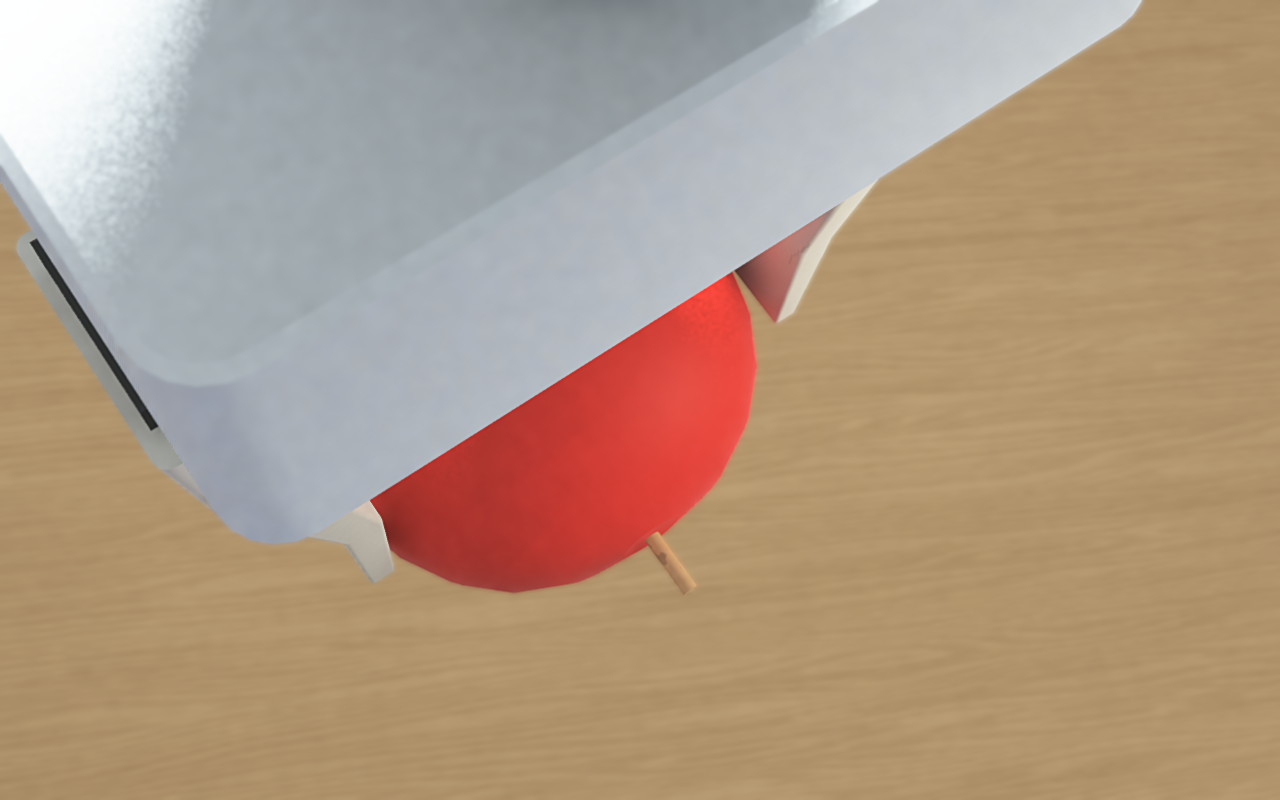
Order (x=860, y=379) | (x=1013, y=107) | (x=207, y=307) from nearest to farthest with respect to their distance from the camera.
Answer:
(x=207, y=307) → (x=860, y=379) → (x=1013, y=107)

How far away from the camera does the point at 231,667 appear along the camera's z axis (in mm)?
1491

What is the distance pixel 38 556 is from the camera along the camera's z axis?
4.998 feet

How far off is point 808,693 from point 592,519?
134.2cm

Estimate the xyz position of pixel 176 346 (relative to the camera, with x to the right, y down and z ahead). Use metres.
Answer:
(-0.030, -0.003, 0.109)

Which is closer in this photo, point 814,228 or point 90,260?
point 90,260

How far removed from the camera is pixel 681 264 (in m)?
0.15

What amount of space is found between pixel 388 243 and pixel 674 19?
0.03m

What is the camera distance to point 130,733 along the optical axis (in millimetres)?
1448

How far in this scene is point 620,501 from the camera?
23.9 centimetres

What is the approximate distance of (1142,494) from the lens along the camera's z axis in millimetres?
1708

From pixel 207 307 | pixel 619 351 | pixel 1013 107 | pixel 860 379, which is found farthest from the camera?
pixel 1013 107

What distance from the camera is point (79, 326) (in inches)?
6.27

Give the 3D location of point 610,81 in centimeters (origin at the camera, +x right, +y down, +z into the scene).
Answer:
(-0.2, -2.2, 11.8)

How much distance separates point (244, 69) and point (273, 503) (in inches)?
1.43

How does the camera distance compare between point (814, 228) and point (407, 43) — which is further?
point (814, 228)

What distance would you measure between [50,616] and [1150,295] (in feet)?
3.85

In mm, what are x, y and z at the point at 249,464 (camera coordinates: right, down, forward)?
(-29, 5, 126)

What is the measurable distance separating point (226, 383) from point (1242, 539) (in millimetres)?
1712

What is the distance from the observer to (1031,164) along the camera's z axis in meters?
1.93

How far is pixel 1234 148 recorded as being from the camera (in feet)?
6.50

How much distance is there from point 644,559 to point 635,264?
146.8 cm

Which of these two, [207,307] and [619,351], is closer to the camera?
[207,307]
